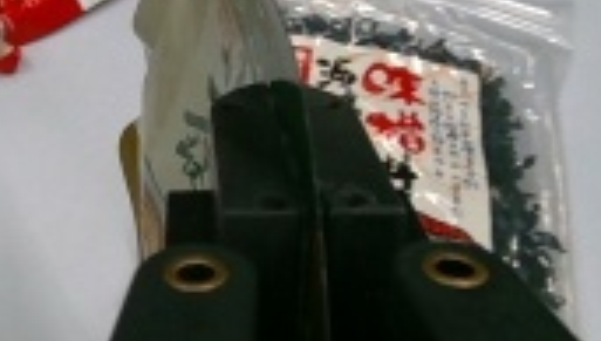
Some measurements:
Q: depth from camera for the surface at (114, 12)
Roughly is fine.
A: 15 in
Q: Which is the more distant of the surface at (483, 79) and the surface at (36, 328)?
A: the surface at (483, 79)
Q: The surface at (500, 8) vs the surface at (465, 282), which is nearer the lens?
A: the surface at (465, 282)
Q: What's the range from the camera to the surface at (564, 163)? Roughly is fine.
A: 15 in
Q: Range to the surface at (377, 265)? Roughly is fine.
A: 3 in
